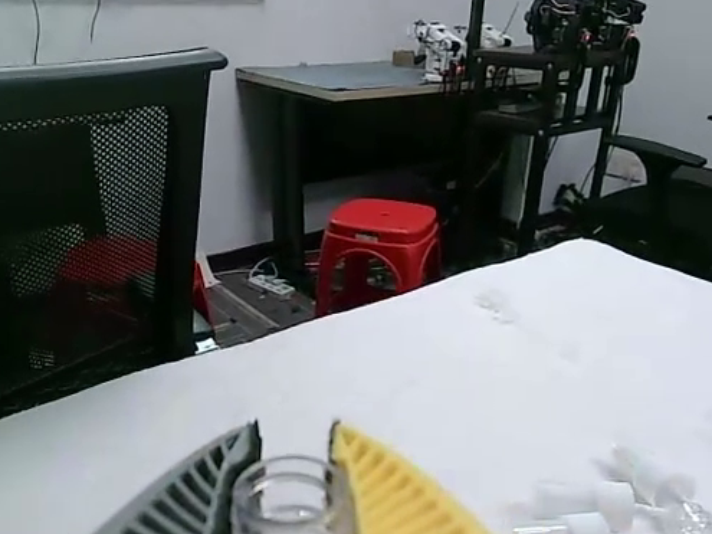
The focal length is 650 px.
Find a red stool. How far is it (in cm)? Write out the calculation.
Pixel: (396, 233)
Edges: (320, 257), (439, 257)
Span in pixels = 439 - 320 = 119 px
Actual span ≈ 36.6 cm
Distance from the camera = focal length * actual span / span in pixels = 650 * 36.6 / 119 = 199.9 cm
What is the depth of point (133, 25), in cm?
218.9
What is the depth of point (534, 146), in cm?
198.4
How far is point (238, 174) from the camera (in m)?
2.607
